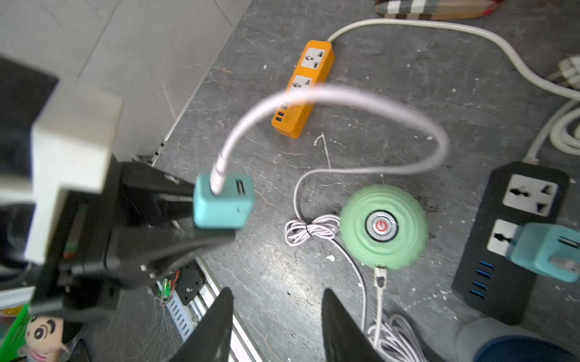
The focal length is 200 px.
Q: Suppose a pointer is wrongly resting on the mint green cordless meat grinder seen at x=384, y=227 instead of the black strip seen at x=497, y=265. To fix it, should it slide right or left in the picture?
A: Right.
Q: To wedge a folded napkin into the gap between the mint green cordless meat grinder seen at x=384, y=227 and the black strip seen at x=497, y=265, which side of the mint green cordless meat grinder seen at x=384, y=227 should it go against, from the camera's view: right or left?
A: Right.
